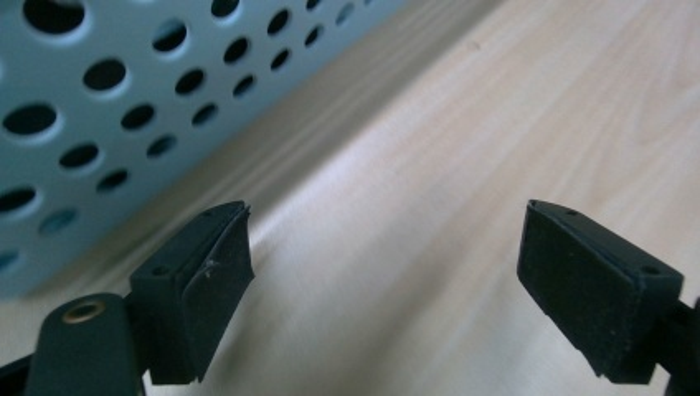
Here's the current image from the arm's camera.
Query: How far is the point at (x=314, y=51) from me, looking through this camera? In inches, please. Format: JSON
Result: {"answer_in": 5.0}
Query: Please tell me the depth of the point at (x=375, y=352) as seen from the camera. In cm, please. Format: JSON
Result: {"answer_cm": 11.3}
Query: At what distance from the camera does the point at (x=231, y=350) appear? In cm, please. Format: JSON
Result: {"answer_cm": 10.9}
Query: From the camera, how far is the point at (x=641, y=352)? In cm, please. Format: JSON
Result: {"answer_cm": 6.4}
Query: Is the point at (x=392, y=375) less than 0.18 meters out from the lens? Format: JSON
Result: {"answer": true}
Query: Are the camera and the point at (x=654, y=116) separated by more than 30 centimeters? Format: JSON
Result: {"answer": false}
